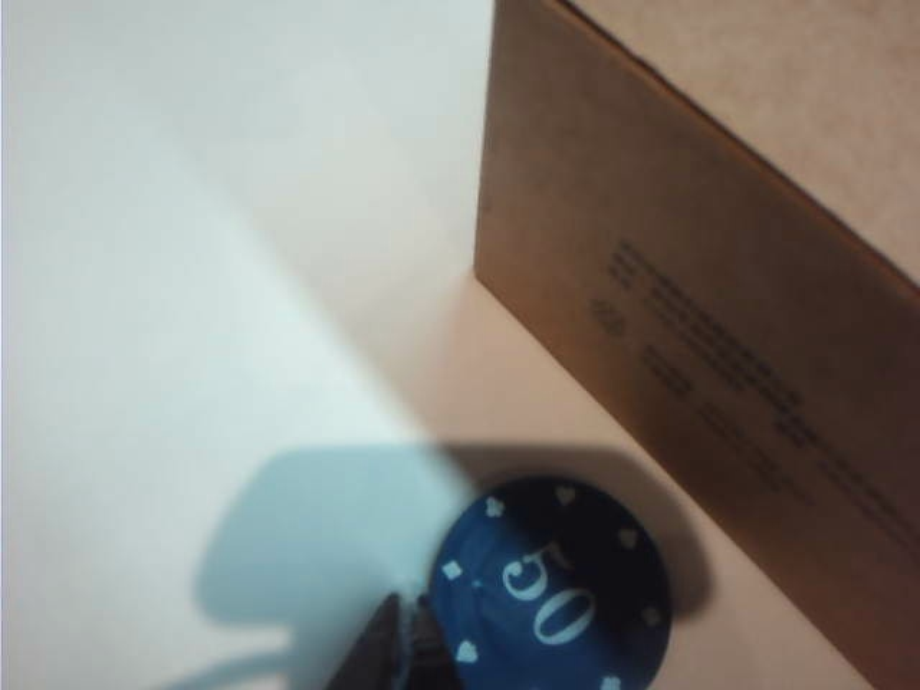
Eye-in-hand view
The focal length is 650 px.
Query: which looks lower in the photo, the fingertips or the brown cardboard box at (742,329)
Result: The fingertips.
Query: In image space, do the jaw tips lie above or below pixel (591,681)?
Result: Above.
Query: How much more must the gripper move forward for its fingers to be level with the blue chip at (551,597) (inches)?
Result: 0.2 in.
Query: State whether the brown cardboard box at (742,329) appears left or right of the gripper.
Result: Right.
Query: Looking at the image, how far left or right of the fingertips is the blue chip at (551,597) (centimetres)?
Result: 2.2 cm right.
